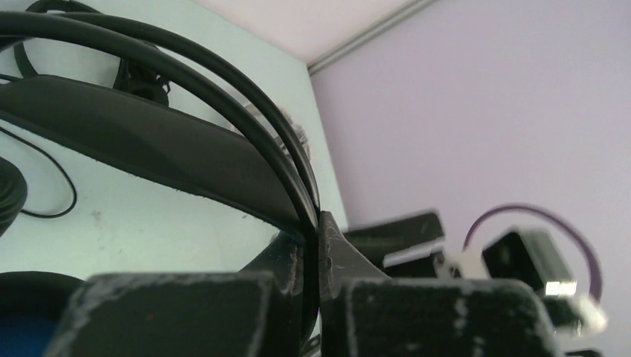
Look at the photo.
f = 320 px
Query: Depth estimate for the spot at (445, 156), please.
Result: About 0.784 m.
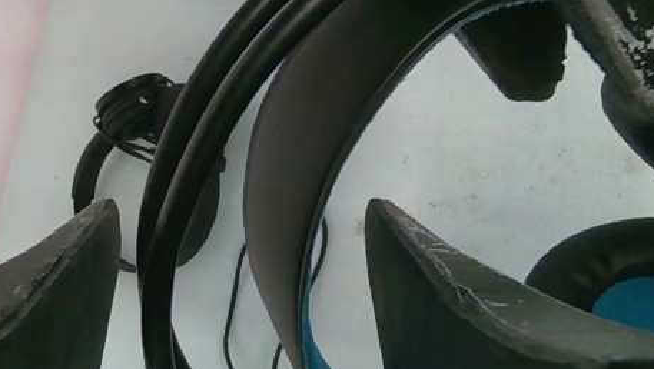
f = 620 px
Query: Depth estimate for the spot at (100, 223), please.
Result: About 0.121 m.
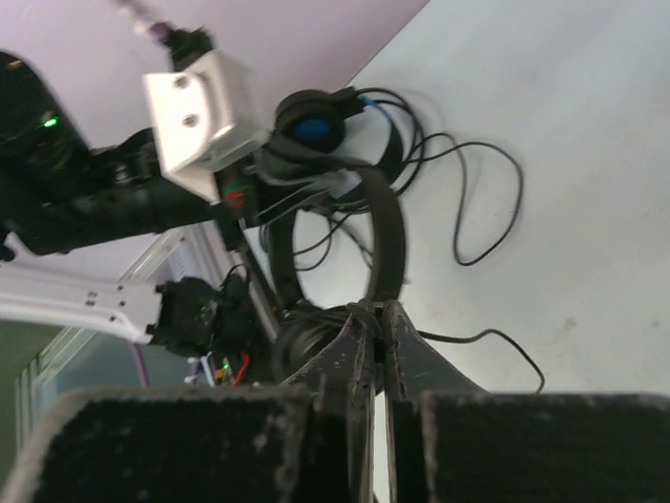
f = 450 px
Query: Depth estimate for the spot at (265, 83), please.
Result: About 0.747 m.
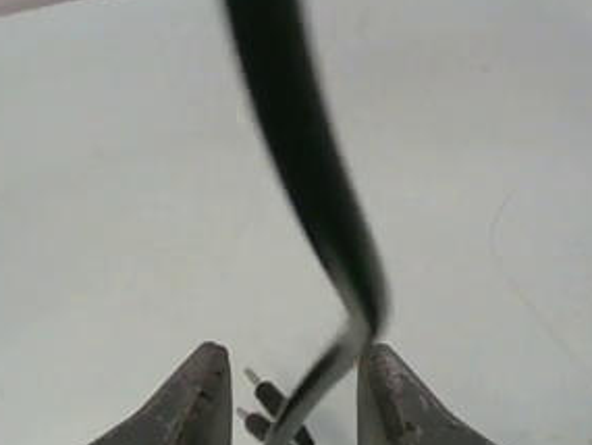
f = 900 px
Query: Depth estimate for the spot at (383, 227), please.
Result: About 0.412 m.
